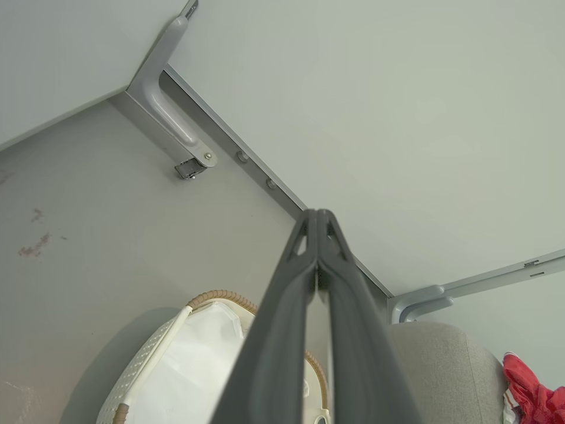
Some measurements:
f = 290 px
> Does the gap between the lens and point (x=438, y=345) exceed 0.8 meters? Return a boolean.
False
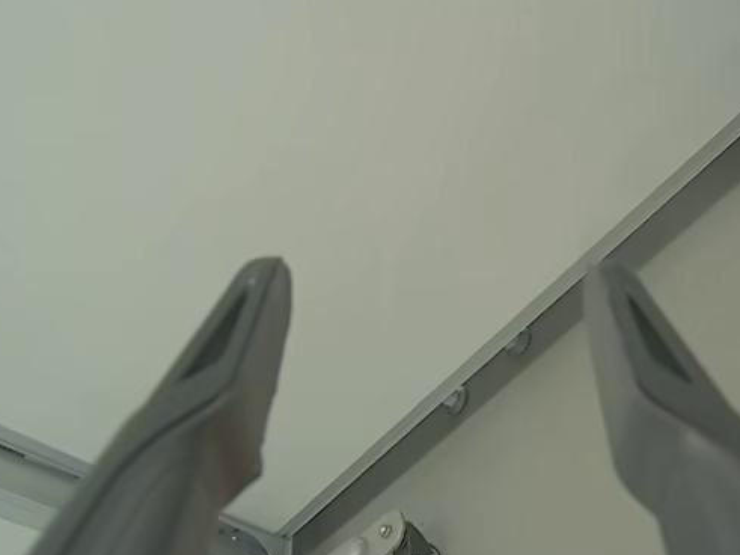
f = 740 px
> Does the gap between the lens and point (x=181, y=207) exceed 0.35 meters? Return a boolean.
True
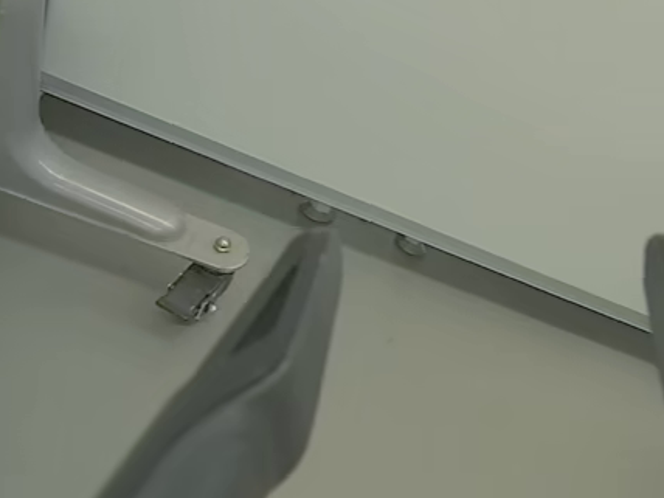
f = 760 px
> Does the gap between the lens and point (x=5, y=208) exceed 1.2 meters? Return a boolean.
False
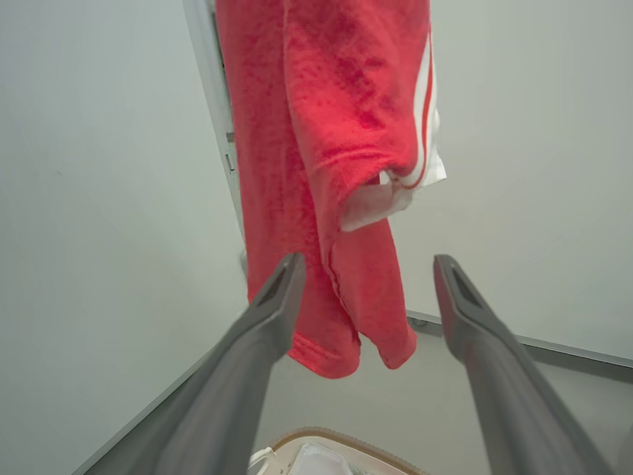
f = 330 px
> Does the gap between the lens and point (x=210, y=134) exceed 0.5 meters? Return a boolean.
True
